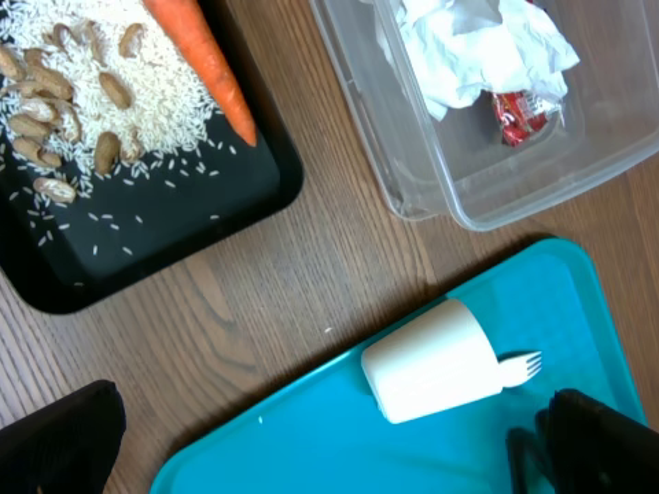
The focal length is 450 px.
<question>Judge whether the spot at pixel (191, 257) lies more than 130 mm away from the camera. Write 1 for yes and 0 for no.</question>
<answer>1</answer>
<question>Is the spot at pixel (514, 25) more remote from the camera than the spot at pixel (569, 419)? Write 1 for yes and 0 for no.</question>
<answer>1</answer>
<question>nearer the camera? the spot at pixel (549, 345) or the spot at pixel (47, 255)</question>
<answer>spot at pixel (47, 255)</answer>
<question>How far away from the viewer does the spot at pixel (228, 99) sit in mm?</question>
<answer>296</answer>
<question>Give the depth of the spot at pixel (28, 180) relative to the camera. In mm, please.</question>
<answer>289</answer>
